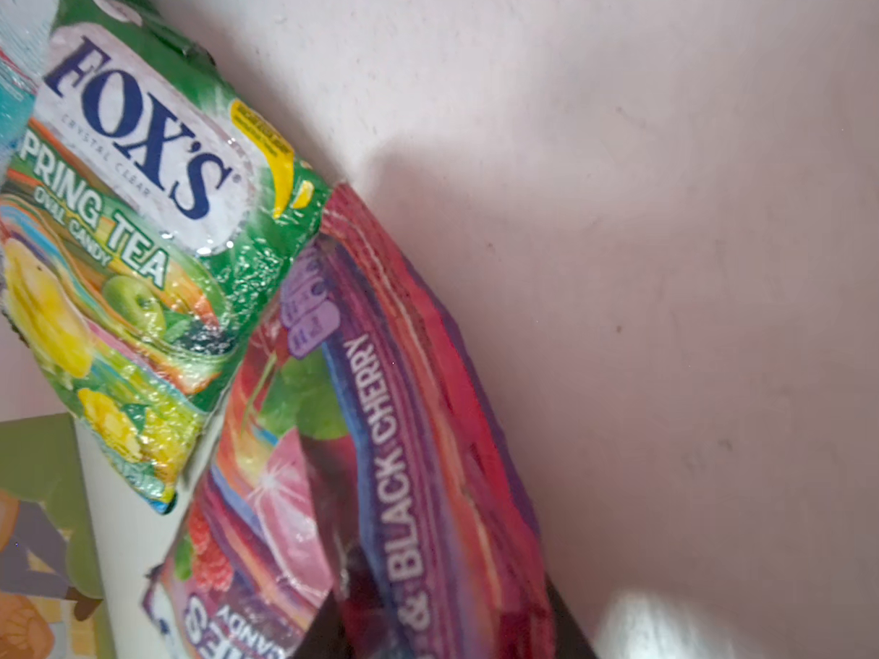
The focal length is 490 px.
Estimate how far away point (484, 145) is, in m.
0.115
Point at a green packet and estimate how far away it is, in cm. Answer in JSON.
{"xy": [159, 203], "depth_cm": 15.1}
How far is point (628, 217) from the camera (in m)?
0.098
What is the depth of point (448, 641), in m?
0.069
